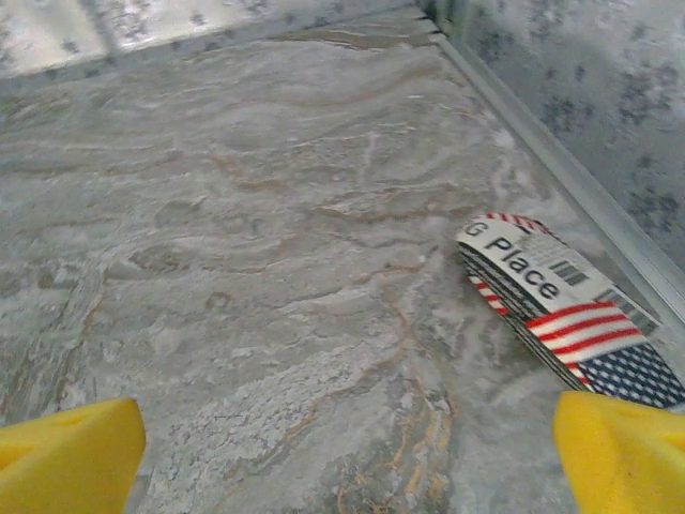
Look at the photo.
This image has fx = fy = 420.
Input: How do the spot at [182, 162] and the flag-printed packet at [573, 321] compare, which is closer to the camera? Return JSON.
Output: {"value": "flag-printed packet at [573, 321]"}
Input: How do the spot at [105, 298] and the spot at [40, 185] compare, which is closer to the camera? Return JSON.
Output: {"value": "spot at [105, 298]"}
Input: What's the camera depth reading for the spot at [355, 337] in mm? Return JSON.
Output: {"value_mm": 229}
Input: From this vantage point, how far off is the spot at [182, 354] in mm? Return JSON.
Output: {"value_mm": 227}
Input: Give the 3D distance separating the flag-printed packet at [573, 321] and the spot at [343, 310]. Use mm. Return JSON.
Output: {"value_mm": 116}
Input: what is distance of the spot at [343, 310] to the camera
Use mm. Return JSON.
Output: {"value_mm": 238}
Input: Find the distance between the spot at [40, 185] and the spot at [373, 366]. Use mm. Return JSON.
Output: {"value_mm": 272}
